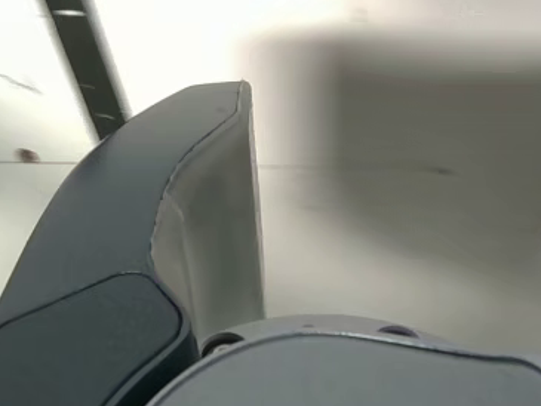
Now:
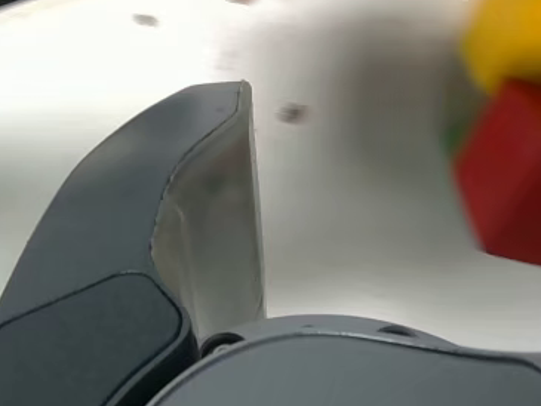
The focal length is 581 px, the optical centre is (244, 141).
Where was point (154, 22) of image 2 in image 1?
out of view
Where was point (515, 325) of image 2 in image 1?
out of view
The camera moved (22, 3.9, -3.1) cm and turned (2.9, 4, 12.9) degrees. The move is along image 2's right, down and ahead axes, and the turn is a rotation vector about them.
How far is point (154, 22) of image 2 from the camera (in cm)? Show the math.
Match in image 1: out of view, so can't triangulate
Depth by eye ≈ 22.3 cm
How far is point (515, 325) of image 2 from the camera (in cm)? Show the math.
Match in image 1: out of view, so can't triangulate
Depth by eye ≈ 30.9 cm
